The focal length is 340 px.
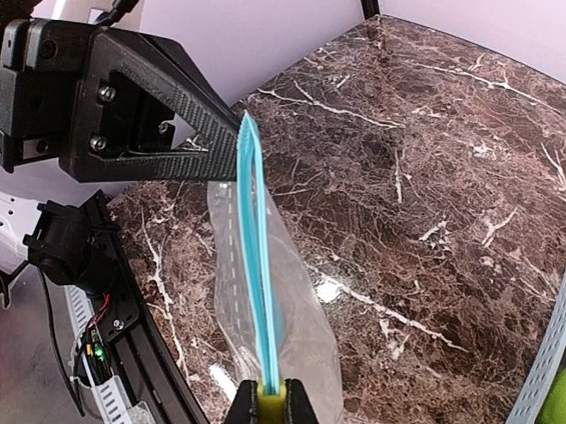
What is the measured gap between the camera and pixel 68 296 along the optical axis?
45.9 centimetres

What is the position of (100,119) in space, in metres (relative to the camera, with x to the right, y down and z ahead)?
(-0.071, -0.037, 0.119)

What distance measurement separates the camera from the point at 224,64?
1.908 ft

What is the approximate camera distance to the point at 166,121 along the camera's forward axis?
153mm

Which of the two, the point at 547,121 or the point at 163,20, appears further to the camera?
the point at 163,20

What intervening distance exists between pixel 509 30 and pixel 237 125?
61.8 cm

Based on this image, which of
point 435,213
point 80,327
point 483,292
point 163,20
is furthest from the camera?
point 163,20

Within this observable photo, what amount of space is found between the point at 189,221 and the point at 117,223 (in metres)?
0.147

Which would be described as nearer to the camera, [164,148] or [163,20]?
[164,148]

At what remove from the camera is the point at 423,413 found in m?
0.256

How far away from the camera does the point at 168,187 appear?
52.9 cm

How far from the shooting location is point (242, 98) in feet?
2.006

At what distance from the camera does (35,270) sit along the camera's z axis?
52.4 centimetres

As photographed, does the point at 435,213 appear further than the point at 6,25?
Yes

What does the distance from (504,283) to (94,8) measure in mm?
395

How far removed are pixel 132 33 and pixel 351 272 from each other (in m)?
0.309

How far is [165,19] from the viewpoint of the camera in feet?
1.577

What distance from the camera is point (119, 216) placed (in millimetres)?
530

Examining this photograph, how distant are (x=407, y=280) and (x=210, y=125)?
0.287 meters

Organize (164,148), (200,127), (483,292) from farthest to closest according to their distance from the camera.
(483,292)
(164,148)
(200,127)

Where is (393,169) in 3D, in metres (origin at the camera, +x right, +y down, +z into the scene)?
(0.140, -0.054, 0.419)

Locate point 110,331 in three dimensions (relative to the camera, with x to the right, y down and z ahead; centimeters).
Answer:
(-22.7, 15.7, 39.4)

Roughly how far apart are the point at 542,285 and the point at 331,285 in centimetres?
23.2
